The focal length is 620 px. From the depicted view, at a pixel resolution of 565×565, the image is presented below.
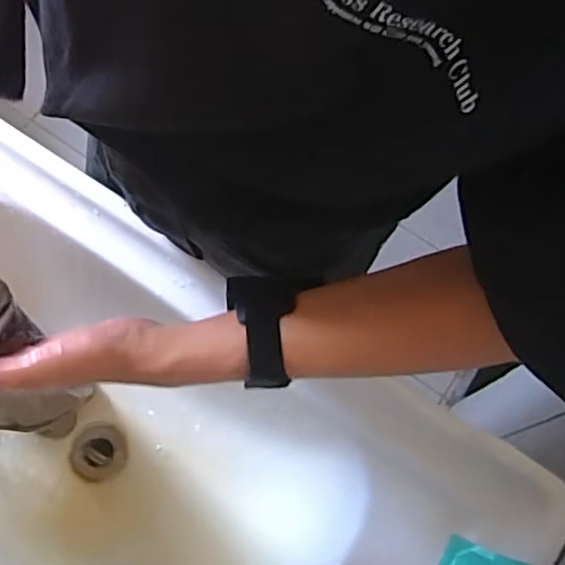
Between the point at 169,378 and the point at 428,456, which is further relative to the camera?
the point at 428,456

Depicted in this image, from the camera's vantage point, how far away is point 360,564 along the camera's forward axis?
546mm

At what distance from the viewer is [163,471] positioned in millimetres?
667

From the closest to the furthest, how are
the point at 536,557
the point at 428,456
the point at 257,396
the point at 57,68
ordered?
the point at 57,68 < the point at 536,557 < the point at 428,456 < the point at 257,396

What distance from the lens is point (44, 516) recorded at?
619 mm

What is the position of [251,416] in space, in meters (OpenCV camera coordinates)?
(-0.033, 0.140, 0.634)

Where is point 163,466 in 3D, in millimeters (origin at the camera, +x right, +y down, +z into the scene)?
(-133, 205, 669)

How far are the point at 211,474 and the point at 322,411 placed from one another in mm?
143

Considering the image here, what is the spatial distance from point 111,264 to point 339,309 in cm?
34.1

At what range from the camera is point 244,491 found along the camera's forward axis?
0.618m

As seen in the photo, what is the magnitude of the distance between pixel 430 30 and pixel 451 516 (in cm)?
46.6

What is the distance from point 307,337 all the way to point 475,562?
297mm

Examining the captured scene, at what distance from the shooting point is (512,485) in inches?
21.28

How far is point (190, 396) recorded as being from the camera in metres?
0.676

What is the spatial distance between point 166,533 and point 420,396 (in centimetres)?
29.8

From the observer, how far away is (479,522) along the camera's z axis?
54.3 cm

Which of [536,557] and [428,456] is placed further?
[428,456]

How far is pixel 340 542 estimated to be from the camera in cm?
55.5

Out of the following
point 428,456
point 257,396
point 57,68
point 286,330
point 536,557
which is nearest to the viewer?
point 57,68

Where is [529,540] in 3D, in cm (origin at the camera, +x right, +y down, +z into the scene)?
(20.7, 21.8, 52.2)

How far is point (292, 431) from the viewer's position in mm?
607

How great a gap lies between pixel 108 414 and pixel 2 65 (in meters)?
0.401

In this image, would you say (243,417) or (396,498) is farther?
(243,417)
